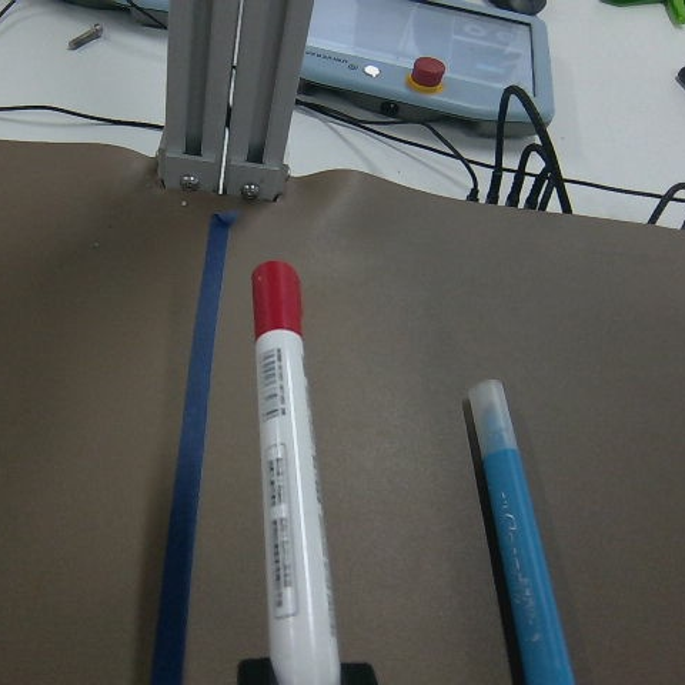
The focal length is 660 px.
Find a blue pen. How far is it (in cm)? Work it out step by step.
Location: (540, 635)
Edge pixels: (498, 538), (537, 530)
Span in pixels = sqrt((537 - 498)**2 + (538 - 530)**2) = 40 px
Physical span ~ 1.5 cm
Distance = focal length * physical span / span in pixels = 660 * 1.5 / 40 = 24.8 cm
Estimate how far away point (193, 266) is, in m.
0.33
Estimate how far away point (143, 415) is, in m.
0.28
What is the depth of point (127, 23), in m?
0.69
